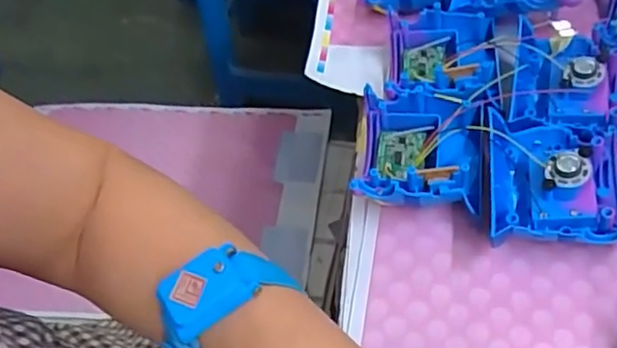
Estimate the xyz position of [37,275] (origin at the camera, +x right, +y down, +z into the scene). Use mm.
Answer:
(-133, 52, 337)

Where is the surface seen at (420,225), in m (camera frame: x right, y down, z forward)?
(0.069, 0.032, 0.374)

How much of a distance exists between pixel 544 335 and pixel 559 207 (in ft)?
0.25

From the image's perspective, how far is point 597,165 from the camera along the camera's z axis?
0.36 meters

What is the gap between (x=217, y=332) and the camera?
0.846 feet

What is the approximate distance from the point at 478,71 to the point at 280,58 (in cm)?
126.5

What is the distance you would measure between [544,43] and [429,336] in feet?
0.72

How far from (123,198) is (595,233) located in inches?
9.71

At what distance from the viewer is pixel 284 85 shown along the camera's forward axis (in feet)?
4.31

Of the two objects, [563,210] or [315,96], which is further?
[315,96]

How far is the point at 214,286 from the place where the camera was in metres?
0.26

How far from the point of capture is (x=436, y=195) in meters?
0.35

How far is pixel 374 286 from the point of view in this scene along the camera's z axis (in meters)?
0.35

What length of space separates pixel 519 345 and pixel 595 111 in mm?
163

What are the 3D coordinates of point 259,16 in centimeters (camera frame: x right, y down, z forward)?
(-10.4, -36.6, 155.0)

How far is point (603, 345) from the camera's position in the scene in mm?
310

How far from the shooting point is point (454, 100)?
39.2 centimetres

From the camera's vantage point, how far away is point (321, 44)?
1.601 feet

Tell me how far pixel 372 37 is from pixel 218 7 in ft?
2.72
